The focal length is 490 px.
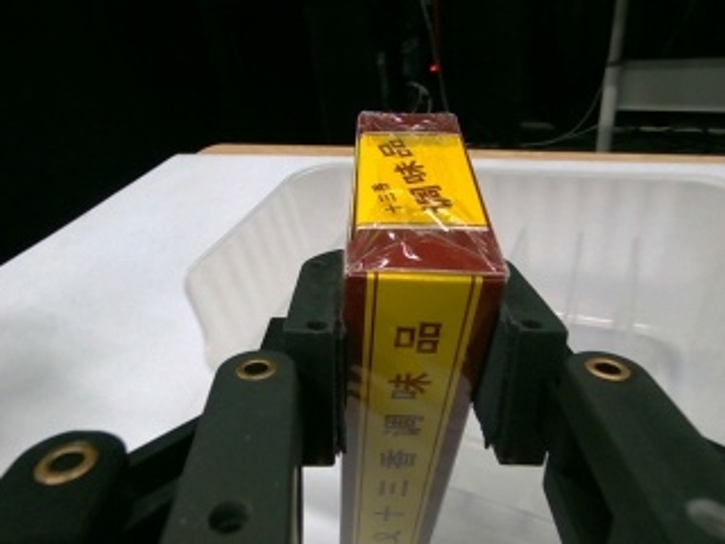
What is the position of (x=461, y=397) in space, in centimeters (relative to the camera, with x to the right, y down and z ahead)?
(1.9, 2.4, 9.3)

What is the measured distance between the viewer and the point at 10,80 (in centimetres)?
90.6

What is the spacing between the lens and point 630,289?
0.256 meters

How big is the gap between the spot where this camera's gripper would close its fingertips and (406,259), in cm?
3.4

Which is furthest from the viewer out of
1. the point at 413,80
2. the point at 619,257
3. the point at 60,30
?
the point at 413,80

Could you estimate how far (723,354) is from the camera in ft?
0.618

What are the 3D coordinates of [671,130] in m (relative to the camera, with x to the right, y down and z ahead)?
(1.024, -0.469, 1.627)

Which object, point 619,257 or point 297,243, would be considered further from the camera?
point 297,243

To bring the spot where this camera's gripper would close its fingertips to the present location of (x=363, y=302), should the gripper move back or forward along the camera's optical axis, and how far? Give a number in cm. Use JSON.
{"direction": "back", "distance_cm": 3.2}

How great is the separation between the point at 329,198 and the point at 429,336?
23.5cm

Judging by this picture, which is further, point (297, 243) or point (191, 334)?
point (191, 334)

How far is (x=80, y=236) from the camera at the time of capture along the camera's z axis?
1.662 feet

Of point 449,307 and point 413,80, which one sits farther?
point 413,80

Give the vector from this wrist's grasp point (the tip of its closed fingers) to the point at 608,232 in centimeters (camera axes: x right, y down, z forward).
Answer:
(11.6, -2.8, 13.6)

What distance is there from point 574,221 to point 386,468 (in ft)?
0.627

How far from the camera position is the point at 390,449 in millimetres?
102

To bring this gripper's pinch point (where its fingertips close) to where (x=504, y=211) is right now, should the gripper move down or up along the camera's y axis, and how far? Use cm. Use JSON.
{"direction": "up", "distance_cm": 4.1}

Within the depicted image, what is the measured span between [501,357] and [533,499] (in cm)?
13.8

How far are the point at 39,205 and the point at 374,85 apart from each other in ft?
3.334

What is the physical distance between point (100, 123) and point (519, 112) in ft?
4.161

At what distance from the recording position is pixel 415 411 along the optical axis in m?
0.095

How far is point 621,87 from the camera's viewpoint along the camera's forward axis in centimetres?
146.5

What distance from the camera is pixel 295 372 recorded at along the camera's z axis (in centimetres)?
7.2

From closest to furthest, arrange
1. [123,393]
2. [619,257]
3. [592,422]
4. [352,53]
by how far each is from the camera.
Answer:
[592,422], [619,257], [123,393], [352,53]

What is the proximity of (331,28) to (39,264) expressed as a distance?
3.857 feet

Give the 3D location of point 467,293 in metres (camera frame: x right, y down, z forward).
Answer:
(0.017, 0.003, 0.079)

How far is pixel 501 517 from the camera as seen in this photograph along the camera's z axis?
0.677 feet
